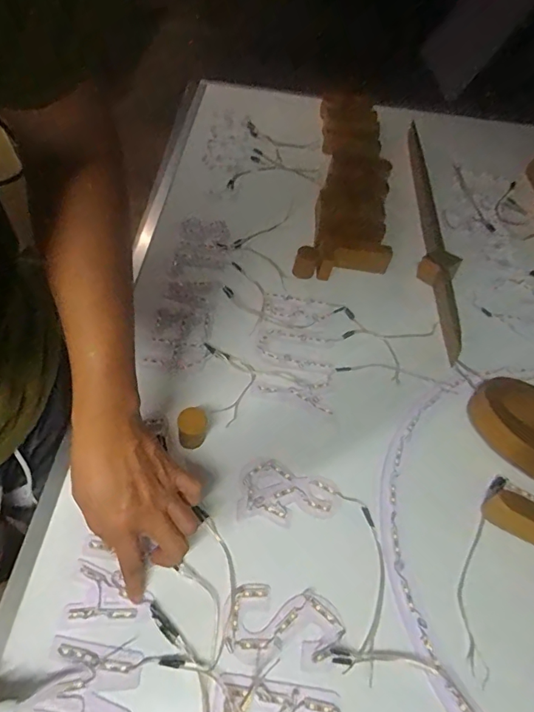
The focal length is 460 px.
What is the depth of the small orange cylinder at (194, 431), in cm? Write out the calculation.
Opposite edges: (193, 406), (193, 450)
Real size ≈ 5.0 cm
Apparent size = 450 − 406 = 44 px
Distance = focal length × real size / apparent size = 460 × 5.0 / 44 = 52.3 cm
